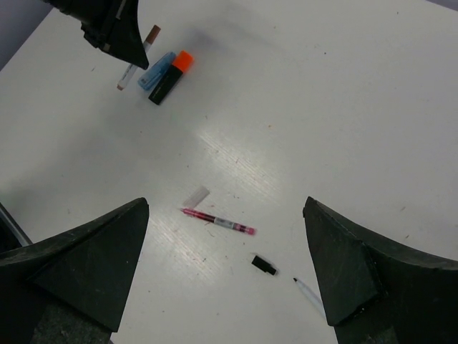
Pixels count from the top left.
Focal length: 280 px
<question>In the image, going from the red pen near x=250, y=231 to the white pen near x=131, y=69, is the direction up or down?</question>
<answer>up</answer>
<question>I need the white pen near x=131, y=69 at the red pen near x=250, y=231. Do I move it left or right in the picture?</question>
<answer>right</answer>
